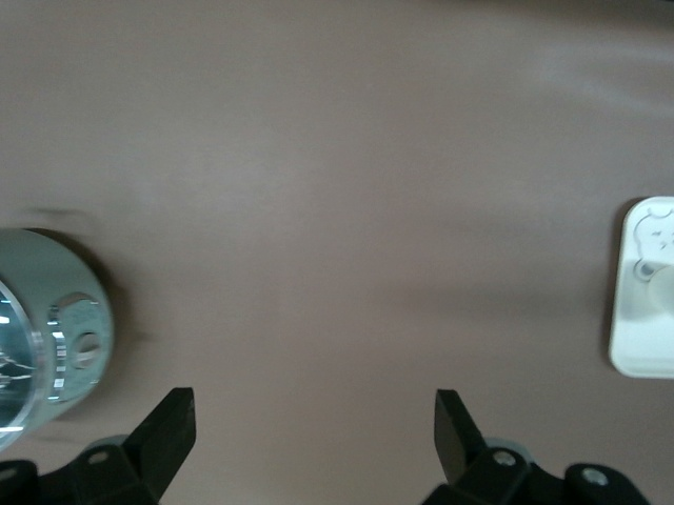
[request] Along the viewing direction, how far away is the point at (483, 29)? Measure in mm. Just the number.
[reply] 471
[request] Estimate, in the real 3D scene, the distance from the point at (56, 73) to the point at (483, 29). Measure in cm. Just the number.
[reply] 52.1
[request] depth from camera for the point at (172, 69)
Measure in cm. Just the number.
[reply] 49.4
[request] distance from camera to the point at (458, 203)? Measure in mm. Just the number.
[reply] 498
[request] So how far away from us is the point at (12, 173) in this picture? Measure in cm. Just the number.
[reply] 52.0
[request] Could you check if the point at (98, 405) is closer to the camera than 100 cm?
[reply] yep
